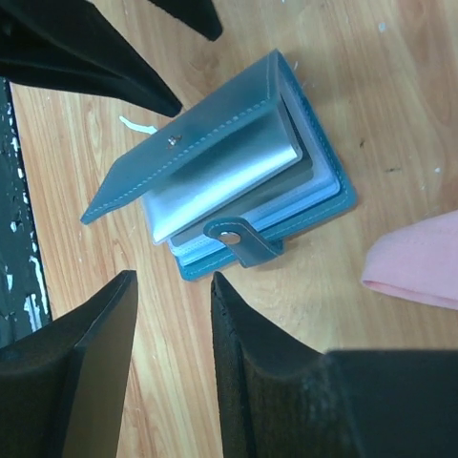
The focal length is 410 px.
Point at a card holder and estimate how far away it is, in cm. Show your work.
Position in the image: (237, 176)
Opposite edges: (171, 122), (264, 262)
Span in the image = sqrt((264 - 171)^2 + (262 - 122)^2) = 168 px
Real span: about 8.0 cm
Depth = focal length * real span / span in the image = 410 * 8.0 / 168 = 19.5 cm
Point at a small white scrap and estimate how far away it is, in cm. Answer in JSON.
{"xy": [138, 129], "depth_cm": 25.5}
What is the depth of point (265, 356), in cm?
7.4
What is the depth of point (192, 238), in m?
0.216
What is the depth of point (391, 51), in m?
0.183
